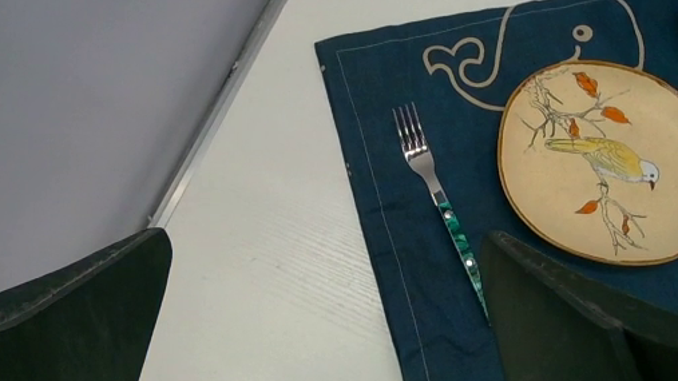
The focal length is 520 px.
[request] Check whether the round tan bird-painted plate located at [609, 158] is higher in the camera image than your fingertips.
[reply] Yes
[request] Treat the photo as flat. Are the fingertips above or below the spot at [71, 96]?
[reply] Below
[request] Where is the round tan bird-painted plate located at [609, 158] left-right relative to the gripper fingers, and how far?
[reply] Right 9.8 inches
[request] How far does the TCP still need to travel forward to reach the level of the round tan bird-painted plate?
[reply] Approx. 9.4 inches
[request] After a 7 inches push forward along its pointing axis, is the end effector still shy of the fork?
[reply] Yes
